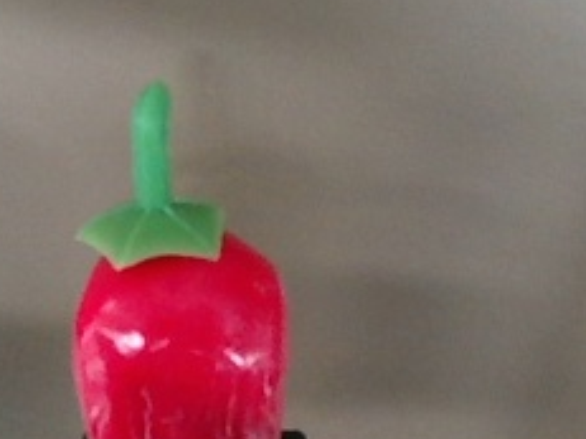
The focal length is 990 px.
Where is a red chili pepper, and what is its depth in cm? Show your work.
Position in the image: (176, 389)
Edges: (79, 400), (285, 400)
Size in the image = 285 - 79 = 206 px
True size ~ 2.8 cm
Distance = focal length * true size / size in the image = 990 * 2.8 / 206 = 13.5 cm
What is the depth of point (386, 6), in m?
0.171
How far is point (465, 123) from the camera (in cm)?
18.0
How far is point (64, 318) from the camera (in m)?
0.190
